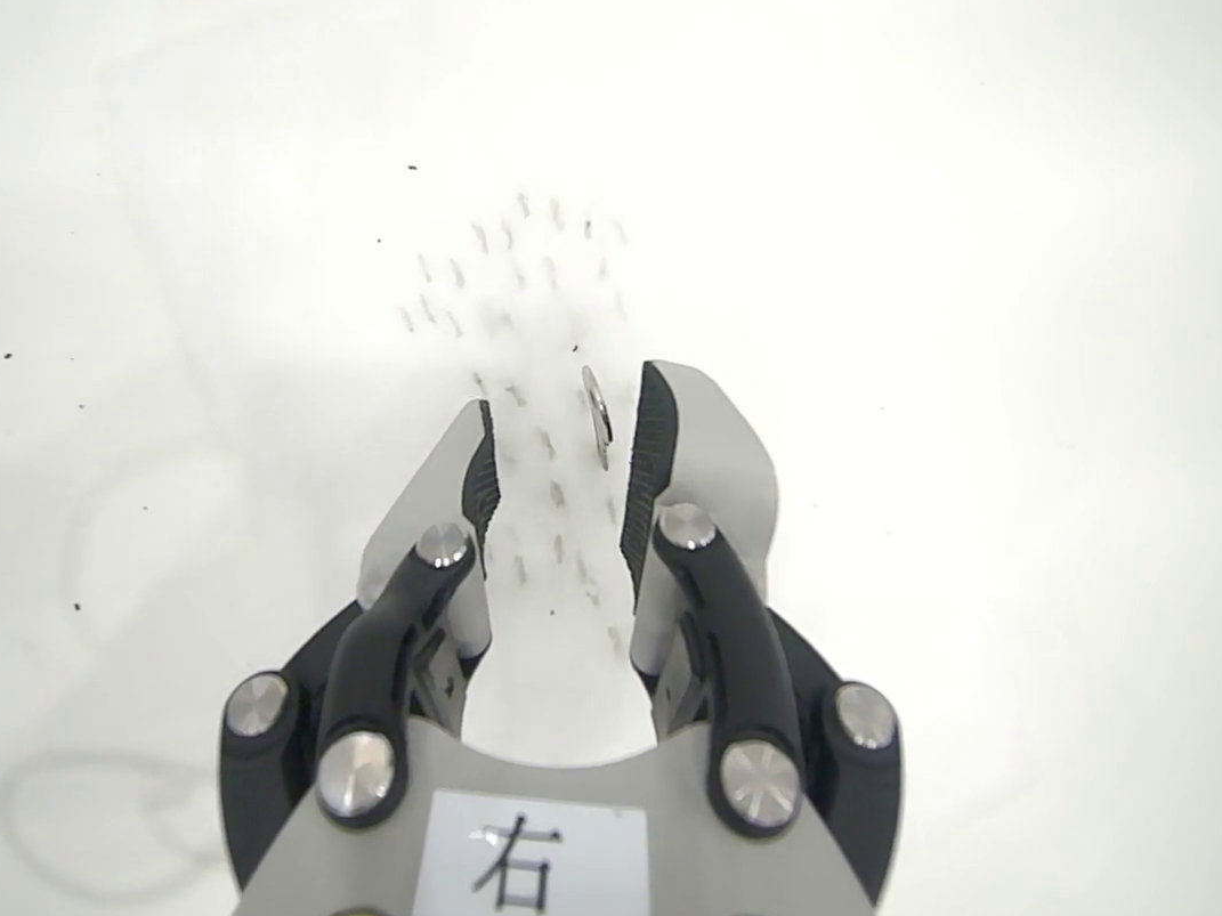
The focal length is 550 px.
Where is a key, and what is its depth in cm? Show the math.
Location: (599, 420)
Edges: (589, 366), (607, 455)
Size in the image = sqrt((607 - 589)^2 + (455 - 366)^2) = 91 px
Physical size: about 2.4 cm
Distance = focal length * physical size / size in the image = 550 * 2.4 / 91 = 14.5 cm
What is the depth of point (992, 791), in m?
0.171
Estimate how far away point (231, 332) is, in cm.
13.8
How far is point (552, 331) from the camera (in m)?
0.146
